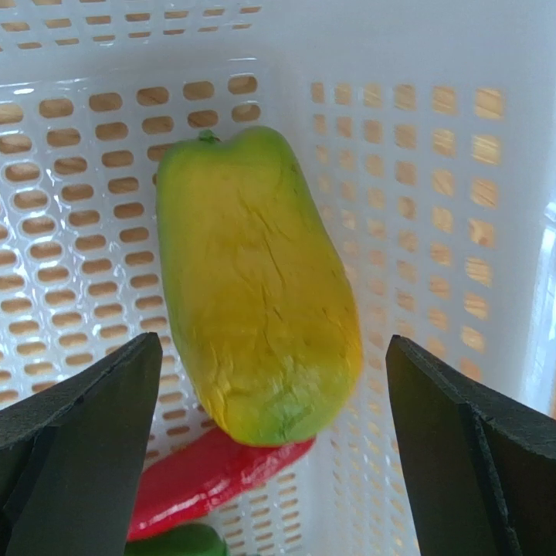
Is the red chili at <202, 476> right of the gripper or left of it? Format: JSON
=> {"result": "left"}
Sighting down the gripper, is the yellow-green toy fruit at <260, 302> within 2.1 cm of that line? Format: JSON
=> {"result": true}
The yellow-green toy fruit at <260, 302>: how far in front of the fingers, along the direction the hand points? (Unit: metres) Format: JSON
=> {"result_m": 0.010}
